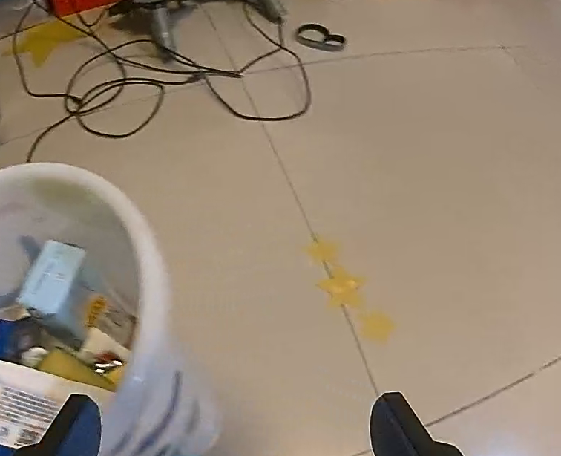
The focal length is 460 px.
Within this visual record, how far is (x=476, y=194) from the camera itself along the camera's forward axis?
25.09 inches

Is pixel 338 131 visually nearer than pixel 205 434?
No

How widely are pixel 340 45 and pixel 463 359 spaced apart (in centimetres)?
57.6

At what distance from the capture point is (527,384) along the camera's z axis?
49.5 centimetres

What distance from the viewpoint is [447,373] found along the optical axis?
49.9 centimetres

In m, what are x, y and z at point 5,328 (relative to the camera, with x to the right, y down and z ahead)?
(-0.183, 0.063, 0.260)

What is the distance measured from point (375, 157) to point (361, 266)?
0.182m

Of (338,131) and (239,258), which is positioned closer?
(239,258)

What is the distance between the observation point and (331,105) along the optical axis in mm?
706

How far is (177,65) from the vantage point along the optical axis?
738mm

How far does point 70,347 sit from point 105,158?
15.92 inches

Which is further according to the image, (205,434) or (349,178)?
(349,178)

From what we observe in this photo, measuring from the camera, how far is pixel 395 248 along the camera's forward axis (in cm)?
58.0

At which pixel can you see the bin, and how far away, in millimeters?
(153, 266), 199 millimeters

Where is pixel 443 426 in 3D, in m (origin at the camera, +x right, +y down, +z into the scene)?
(0.192, 0.220, 0.465)

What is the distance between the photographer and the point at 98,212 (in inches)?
9.34

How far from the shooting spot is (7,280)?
0.290 metres

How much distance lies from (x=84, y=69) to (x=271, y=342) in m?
0.582
